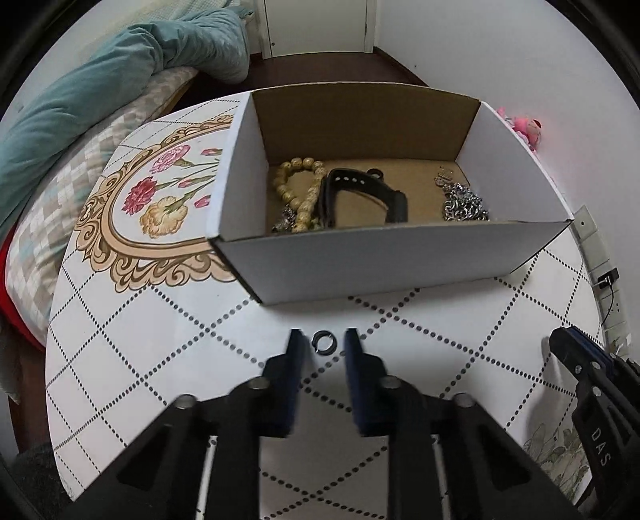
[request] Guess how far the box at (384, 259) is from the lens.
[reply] 9.8 cm
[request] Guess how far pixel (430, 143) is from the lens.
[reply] 17.0 cm
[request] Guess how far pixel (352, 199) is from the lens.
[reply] 16.6 cm
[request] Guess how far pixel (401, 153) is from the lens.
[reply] 18.0 cm
